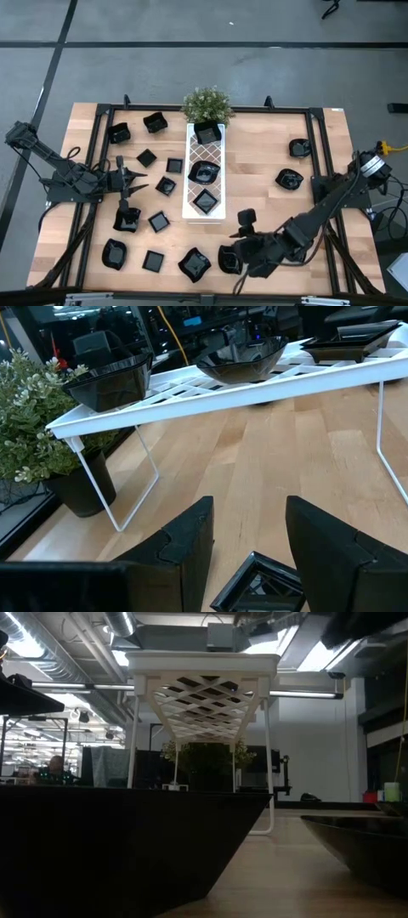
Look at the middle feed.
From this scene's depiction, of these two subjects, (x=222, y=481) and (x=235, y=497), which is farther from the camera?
(x=222, y=481)

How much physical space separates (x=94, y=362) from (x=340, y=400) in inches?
91.62

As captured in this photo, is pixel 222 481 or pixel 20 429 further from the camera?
pixel 222 481

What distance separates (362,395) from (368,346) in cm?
34.4

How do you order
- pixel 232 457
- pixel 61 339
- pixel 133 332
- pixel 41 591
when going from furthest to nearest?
1. pixel 61 339
2. pixel 133 332
3. pixel 232 457
4. pixel 41 591

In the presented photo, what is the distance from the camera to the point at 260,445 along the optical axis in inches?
17.67

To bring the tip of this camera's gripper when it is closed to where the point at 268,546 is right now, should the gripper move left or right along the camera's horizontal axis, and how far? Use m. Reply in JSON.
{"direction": "right", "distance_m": 0.046}

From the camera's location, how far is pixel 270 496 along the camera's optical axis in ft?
1.081

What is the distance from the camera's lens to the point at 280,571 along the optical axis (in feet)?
0.746

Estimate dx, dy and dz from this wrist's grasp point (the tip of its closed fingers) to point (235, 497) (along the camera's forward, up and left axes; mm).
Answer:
(240, -29, -23)

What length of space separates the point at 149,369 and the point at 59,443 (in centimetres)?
12.8

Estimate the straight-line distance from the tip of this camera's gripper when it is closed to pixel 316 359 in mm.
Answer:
192

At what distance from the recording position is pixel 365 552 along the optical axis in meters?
0.060

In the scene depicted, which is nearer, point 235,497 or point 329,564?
point 329,564

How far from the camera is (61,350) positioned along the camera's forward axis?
3.775 meters

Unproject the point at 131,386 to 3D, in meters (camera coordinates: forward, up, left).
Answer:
(0.292, 0.075, 0.074)

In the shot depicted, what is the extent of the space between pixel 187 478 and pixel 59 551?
191 millimetres

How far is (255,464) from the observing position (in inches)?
15.88

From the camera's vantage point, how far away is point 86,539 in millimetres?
363

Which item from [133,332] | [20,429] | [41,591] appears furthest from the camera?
[133,332]

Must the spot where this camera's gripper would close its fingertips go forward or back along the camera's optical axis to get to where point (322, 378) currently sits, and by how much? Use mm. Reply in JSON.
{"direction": "forward", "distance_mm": 84}

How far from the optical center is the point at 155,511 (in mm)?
372

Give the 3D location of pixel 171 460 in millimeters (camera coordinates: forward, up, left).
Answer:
(490, -4, 57)

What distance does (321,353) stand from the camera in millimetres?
234

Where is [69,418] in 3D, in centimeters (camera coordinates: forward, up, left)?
(29.2, 4.1, 13.7)

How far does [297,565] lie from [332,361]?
206 millimetres

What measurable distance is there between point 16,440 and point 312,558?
13.31 inches
